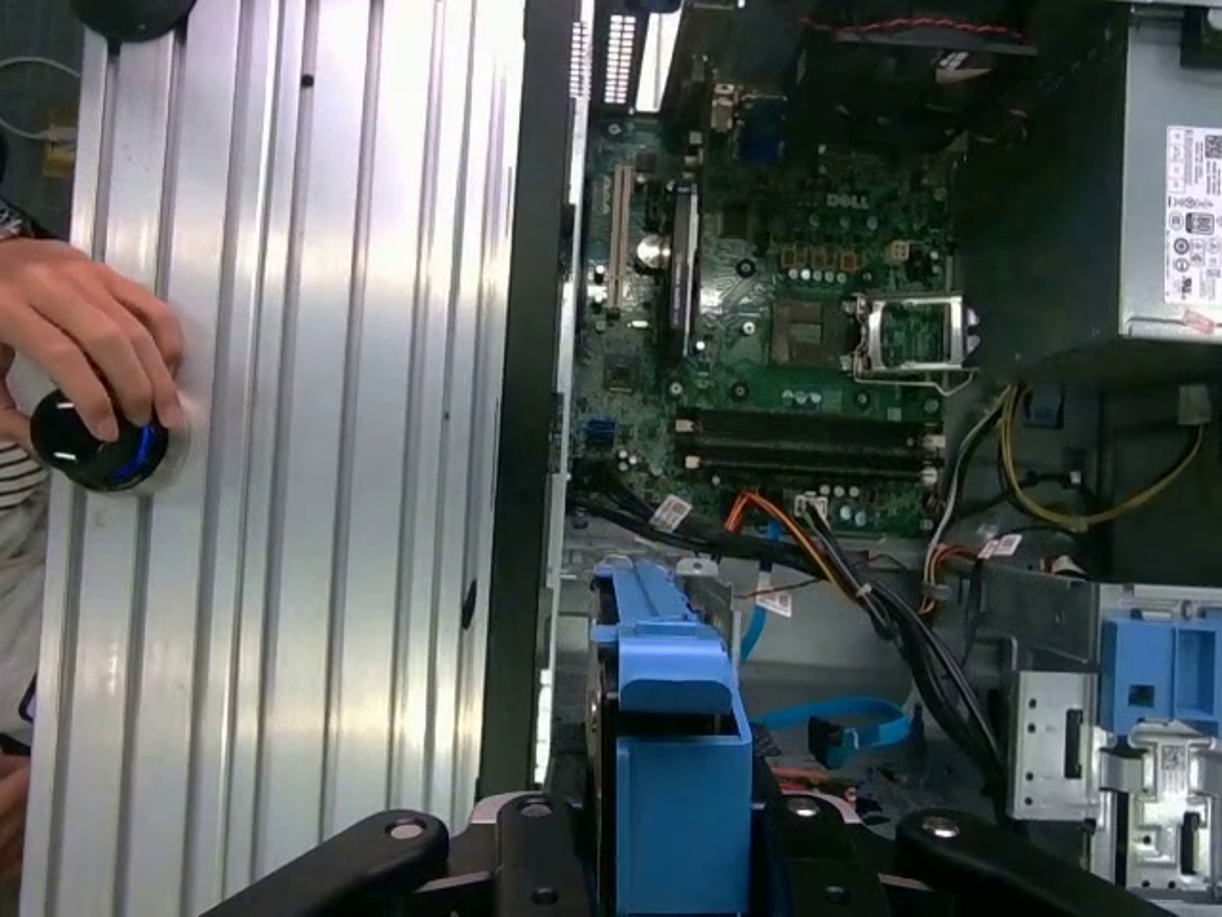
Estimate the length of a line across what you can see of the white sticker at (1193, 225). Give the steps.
Actual span ≈ 8.7 cm
Edge pixels: (1193, 127), (1193, 325)
Apparent span = 325 − 127 = 198 px
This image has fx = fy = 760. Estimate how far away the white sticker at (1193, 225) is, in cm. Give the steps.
Depth = focal length × actual span ÷ apparent span = 760 × 8.7 ÷ 198 = 33.4 cm
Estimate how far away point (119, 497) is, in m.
0.455
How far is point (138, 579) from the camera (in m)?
0.460
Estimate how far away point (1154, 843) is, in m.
0.311
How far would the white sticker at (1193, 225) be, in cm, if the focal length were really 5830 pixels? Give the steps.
Depth = focal length × actual span ÷ apparent span = 5830 × 8.7 ÷ 198 = 256.2 cm
